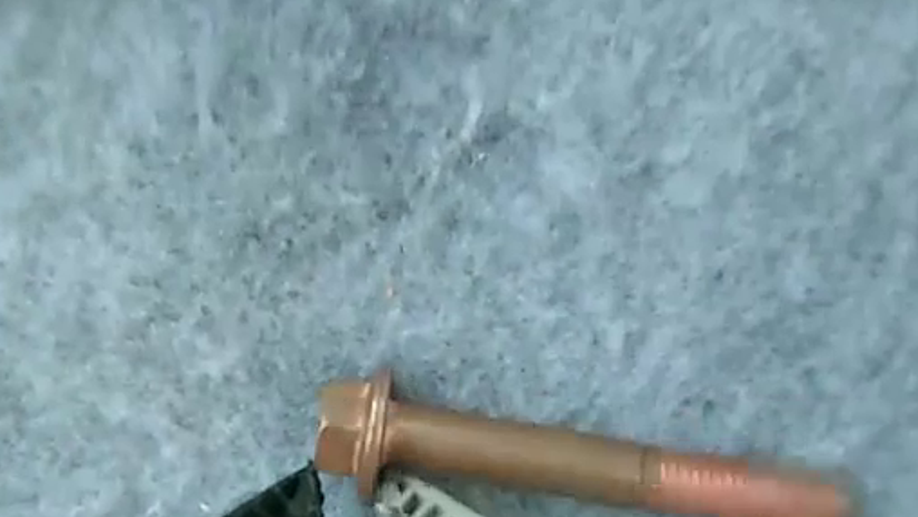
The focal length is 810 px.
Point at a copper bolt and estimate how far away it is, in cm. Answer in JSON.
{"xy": [571, 467], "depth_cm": 11.7}
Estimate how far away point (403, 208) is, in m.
0.118
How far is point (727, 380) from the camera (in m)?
0.116
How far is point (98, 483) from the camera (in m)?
0.135
